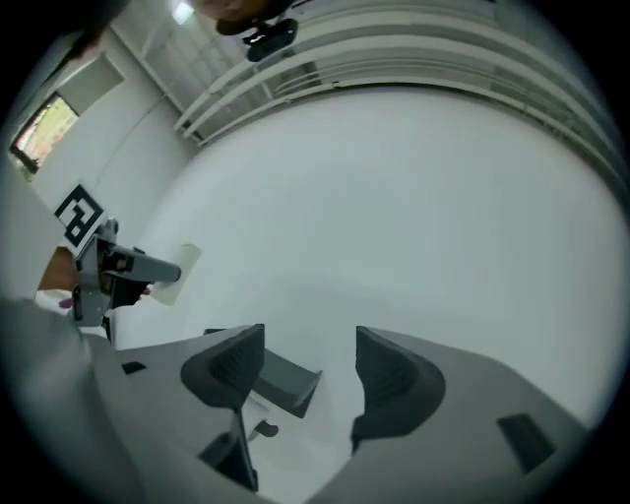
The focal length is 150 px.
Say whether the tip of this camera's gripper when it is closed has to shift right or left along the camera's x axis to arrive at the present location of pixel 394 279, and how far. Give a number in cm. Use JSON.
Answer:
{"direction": "right", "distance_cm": 13.9}

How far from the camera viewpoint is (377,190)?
1.022ft

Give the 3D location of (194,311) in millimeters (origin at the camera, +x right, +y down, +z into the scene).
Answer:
(-328, 162, 330)

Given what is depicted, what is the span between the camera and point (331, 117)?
1.912 feet

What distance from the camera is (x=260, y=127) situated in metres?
0.892

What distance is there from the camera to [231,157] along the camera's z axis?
0.745 metres

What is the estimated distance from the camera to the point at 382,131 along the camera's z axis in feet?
1.362

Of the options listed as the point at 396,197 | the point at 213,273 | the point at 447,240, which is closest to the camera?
the point at 447,240

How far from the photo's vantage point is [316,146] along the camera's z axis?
478 mm

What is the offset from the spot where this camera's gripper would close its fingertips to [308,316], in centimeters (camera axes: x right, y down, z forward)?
(-0.2, 5.6, 13.7)

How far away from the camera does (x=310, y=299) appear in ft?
0.837

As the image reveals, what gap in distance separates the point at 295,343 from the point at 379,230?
25.3 centimetres

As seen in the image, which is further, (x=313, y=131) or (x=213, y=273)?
(x=313, y=131)

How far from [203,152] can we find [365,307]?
7.452 ft

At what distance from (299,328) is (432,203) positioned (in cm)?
36.0

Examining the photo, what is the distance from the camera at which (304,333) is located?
0.764ft

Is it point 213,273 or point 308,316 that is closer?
point 308,316

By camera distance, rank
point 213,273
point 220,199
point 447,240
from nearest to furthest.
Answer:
point 447,240
point 213,273
point 220,199

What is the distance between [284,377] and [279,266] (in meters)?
0.201

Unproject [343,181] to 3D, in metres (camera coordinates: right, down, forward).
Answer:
(0.074, -0.181, 0.355)

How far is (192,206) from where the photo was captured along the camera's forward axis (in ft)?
2.071

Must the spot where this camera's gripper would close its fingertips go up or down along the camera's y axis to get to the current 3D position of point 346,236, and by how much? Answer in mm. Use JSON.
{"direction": "up", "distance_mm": 84}

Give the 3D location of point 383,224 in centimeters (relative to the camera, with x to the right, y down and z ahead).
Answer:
(13.5, -5.4, 27.2)

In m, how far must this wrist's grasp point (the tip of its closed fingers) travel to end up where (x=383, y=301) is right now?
0.163

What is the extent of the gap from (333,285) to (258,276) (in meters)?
0.164

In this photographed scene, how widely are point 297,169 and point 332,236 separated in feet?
0.940

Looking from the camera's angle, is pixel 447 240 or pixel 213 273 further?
pixel 213 273
